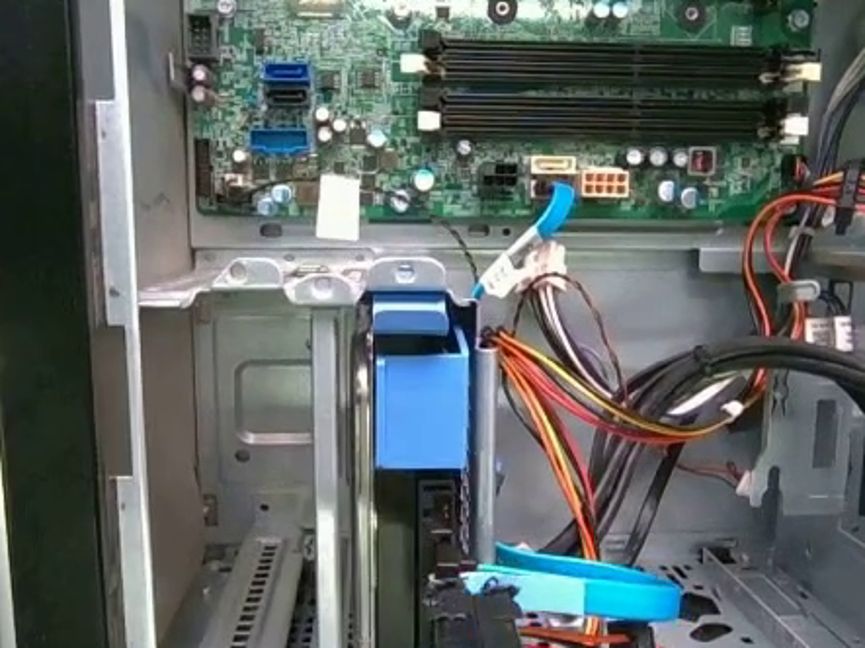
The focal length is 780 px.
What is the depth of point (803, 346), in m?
0.257
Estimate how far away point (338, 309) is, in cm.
17.2
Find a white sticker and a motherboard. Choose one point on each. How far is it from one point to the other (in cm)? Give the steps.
White sticker: pixel (336, 192), depth ≈ 25.7 cm
Motherboard: pixel (467, 38), depth ≈ 29.4 cm
Difference across the image ≈ 8.1 cm
Depth difference = 29.4 - 25.7 = 3.7 cm
Distance = √(difference across the image² + depth difference²) = √(8.1² + 3.7²) = 8.9 cm
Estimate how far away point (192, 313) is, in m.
0.320
